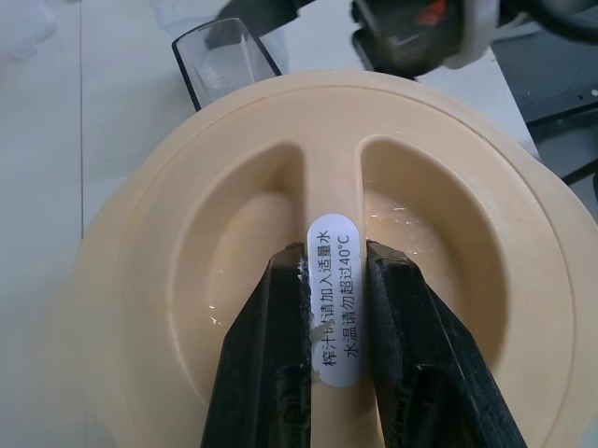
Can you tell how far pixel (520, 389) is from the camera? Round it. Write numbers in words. nine centimetres
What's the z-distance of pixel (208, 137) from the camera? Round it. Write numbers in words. eleven centimetres
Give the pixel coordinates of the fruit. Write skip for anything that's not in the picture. skip
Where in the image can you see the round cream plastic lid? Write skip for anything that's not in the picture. (355, 187)
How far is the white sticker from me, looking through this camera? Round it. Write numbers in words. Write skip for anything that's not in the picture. nine centimetres
